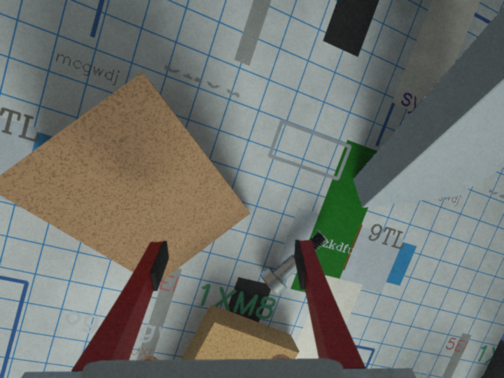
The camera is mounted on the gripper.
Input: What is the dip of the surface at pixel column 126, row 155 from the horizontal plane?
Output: 31 deg
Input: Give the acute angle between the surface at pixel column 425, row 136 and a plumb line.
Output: 0 deg
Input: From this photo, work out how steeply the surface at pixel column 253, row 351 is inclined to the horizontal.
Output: 0 deg
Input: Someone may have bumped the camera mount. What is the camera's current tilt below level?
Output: 73 deg
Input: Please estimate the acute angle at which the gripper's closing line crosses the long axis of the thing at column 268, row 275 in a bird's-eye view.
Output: 41 deg
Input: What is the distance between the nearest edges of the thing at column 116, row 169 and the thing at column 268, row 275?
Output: 3.6 centimeters
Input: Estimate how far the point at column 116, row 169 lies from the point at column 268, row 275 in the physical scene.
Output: 11.9 centimeters
